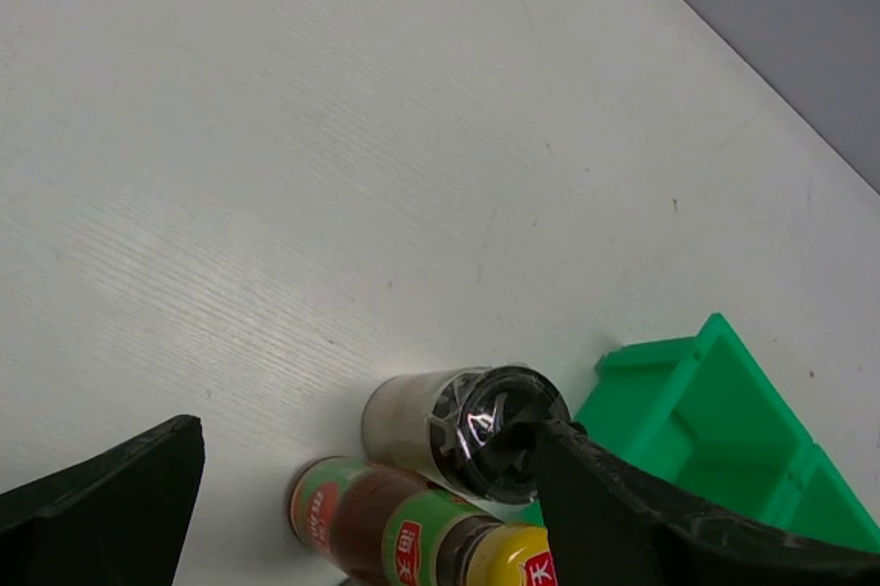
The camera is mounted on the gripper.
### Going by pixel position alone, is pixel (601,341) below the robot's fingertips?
no

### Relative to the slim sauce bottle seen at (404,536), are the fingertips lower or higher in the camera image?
higher

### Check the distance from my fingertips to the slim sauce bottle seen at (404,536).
~7.3 centimeters

